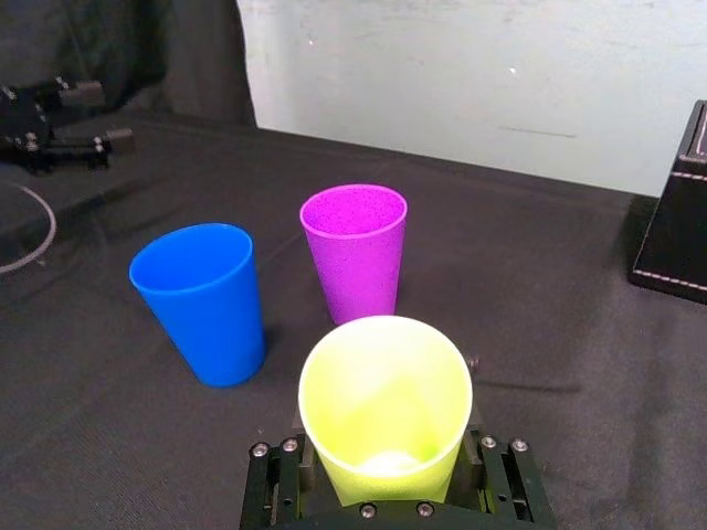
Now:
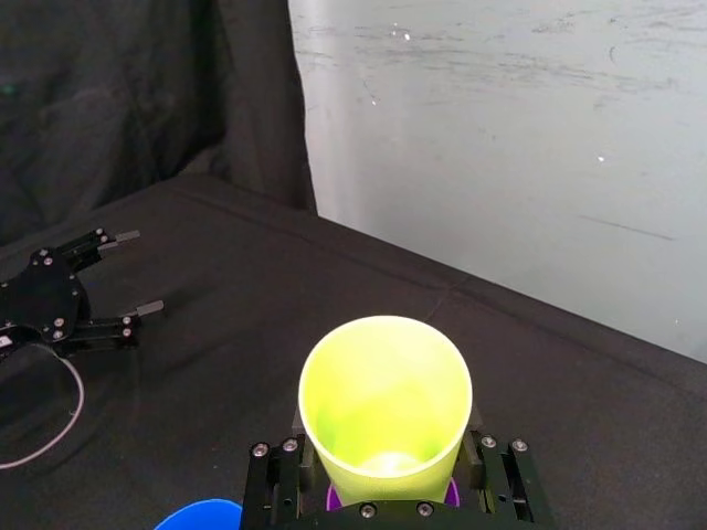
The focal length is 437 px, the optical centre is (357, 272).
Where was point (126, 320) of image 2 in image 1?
[97, 140]
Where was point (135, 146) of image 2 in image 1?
[73, 74]
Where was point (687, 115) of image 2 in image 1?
[576, 20]
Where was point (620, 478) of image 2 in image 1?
[533, 248]
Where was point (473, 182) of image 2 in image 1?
[405, 109]
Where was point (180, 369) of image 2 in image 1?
[144, 227]
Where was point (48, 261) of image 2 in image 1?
[12, 95]
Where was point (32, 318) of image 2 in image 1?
[4, 130]
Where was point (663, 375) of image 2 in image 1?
[565, 194]
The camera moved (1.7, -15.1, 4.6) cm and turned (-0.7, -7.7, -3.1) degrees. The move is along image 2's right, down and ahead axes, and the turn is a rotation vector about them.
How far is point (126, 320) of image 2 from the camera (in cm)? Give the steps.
Match in image 1: (97, 140)
Lens distortion: small
With the camera's turn undone = (97, 140) rotated by (0.7, 7.7, 3.1) degrees = (177, 131)
Disparity in y = 131 - 320 = -189 px
Pixels from centre = 131 - 272 = -141 px
Depth = (focal length * move down - pixels from centre * move ahead) / disparity = (437 * (-15.1) - (-141) * 4.6) / (-189) = (-6598.7 - (-648.6)) / (-189) = -5950.1 / (-189) = 31.5 cm
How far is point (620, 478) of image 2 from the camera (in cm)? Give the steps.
Match in image 1: (533, 248)
Lens distortion: small
With the camera's turn undone = (533, 248) rotated by (0.7, 7.7, 3.1) degrees = (607, 253)
Disparity in y = 253 - 478 = -225 px
Pixels from centre = 253 - 272 = -19 px
Depth = (focal length * move down - pixels from centre * move ahead) / disparity = (437 * (-15.1) - (-19) * 4.6) / (-225) = (-6598.7 - (-87.4)) / (-225) = -6511.3 / (-225) = 28.9 cm
